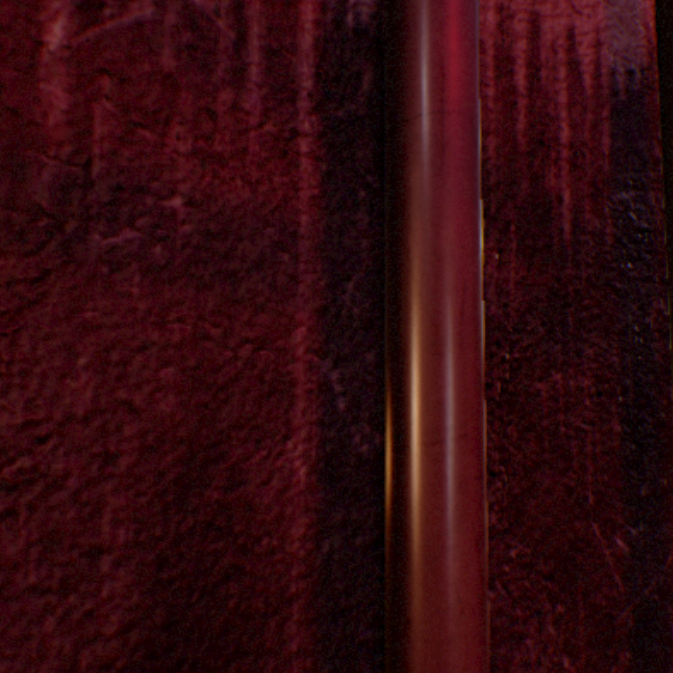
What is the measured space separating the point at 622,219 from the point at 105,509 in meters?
1.77

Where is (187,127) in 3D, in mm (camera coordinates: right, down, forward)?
(-302, -420, 1045)

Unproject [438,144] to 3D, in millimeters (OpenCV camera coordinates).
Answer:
(189, -373, 1067)

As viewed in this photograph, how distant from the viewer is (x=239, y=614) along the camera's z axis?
42.6 inches

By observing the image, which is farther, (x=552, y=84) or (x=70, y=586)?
(x=552, y=84)

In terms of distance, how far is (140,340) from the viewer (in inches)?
38.7

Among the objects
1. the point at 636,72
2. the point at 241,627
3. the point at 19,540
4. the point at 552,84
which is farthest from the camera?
the point at 636,72

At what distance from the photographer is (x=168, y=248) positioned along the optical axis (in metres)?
1.02

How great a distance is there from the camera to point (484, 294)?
1.51 m

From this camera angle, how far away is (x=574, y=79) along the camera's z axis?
1.78 meters

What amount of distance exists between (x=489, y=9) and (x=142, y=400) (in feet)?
4.71

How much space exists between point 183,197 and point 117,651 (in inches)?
32.9

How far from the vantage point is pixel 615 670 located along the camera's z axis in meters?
1.76

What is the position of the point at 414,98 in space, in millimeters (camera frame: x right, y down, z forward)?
(147, -472, 1083)

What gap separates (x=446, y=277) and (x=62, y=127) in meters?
0.76

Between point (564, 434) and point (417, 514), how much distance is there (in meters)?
0.80

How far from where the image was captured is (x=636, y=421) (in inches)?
73.9

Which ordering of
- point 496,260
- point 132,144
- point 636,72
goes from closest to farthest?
point 132,144
point 496,260
point 636,72

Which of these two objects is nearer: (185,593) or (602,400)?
(185,593)

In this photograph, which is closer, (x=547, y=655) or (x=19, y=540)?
(x=19, y=540)

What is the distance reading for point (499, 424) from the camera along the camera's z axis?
1.52 metres

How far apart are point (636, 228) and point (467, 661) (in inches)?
59.1

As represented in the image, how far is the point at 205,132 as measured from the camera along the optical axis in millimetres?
1067
